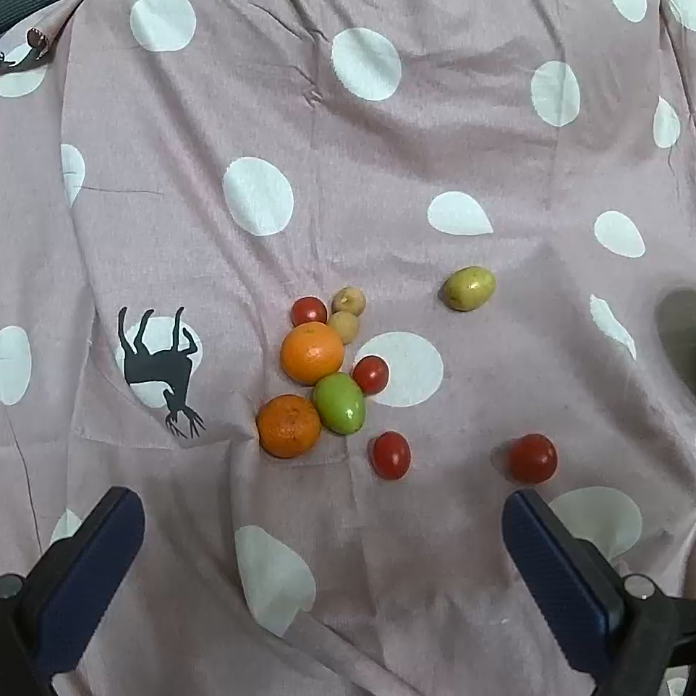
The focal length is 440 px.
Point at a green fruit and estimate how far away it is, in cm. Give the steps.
Position in the image: (338, 404)
Opposite edges: (328, 375), (353, 433)
Span in pixels = √((353 − 328)² + (433 − 375)²) = 63 px
Actual span ≈ 4.2 cm
Depth = focal length × actual span / span in pixels = 440 × 4.2 / 63 = 29.3 cm
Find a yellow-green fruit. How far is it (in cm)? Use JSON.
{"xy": [468, 286], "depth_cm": 34.0}
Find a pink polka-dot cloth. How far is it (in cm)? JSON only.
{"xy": [400, 148], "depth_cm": 37.5}
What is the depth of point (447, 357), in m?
0.332
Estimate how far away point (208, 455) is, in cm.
28.7
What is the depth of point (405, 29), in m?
0.302
